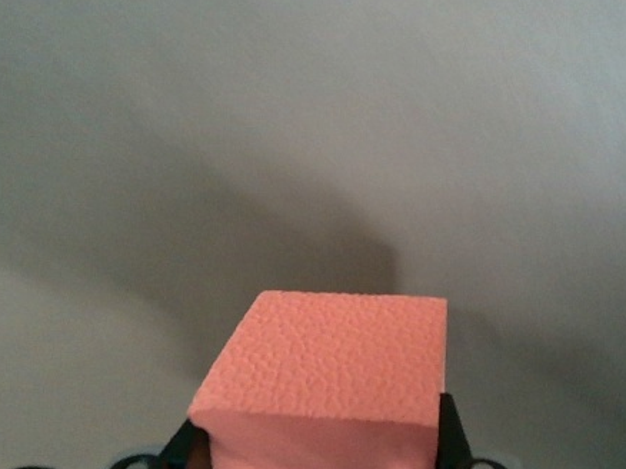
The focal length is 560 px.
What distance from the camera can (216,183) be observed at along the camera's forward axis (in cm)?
20.0

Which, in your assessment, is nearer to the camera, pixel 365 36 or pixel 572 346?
pixel 365 36

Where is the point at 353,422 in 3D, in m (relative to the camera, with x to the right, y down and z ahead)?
(0.009, 0.042, 0.123)

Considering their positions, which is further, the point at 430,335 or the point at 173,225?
the point at 173,225

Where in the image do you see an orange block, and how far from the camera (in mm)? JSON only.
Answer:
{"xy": [330, 372], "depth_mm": 137}

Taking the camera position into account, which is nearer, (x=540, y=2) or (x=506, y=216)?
(x=540, y=2)

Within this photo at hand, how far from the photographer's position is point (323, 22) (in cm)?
17.6

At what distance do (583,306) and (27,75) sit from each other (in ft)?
0.695

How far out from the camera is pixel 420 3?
6.64 inches

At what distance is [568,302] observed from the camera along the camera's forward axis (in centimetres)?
19.3

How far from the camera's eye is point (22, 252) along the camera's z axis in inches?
8.76

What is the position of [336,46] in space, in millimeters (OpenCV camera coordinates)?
(8, -61, 177)

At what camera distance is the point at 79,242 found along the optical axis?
0.217 meters

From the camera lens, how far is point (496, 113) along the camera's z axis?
0.176 m

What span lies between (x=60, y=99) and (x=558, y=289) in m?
0.187

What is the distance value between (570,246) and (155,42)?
0.516 feet

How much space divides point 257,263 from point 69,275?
7.5 centimetres

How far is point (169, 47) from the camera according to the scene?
0.186 meters
